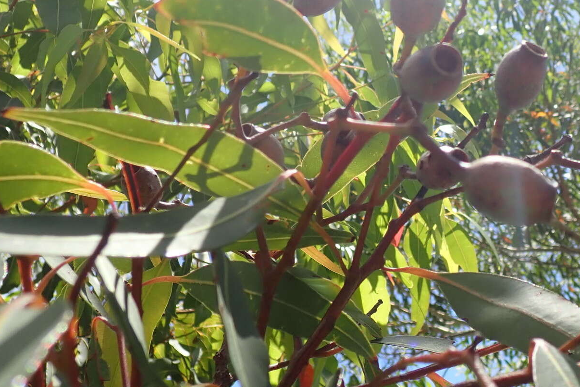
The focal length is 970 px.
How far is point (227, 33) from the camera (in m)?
0.20
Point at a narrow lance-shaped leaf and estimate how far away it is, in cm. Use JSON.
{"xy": [170, 149], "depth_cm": 20.3}
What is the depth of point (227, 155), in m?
0.20
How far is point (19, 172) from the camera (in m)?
0.21
